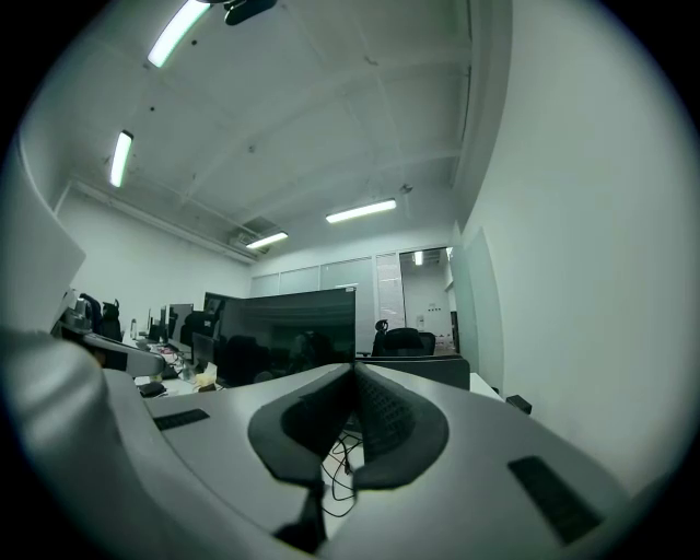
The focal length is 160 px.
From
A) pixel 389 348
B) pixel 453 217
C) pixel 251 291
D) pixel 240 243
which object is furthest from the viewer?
pixel 251 291

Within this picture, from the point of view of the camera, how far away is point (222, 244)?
4.039m

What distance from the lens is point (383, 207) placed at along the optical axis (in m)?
2.844

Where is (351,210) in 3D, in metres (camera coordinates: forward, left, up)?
(2.974, 0.031, 1.327)

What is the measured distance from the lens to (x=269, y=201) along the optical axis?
11.832 feet

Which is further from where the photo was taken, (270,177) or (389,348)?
(270,177)

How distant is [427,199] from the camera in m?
3.605

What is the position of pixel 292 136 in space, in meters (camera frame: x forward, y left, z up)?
(2.221, 1.048, 2.502)

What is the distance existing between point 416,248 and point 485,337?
7.283 ft

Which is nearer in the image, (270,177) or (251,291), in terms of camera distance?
(270,177)

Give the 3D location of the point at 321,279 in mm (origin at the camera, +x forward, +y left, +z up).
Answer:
(4128, 815, 37)

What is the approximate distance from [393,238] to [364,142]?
2079 millimetres

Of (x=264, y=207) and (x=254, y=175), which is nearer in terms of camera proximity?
(x=254, y=175)

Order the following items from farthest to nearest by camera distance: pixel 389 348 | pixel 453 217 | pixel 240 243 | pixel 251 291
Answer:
pixel 251 291 → pixel 240 243 → pixel 453 217 → pixel 389 348

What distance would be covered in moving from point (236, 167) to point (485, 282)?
494.4 centimetres

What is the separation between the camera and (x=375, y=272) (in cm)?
362.8

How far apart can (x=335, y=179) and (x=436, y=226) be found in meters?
2.420

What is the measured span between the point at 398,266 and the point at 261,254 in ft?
14.688

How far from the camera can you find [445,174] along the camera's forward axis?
3.188m

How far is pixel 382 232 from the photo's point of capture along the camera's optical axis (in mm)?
3822

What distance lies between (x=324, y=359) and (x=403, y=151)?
142.62 inches

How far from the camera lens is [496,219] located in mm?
1567

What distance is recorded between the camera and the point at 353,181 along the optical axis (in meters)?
3.414
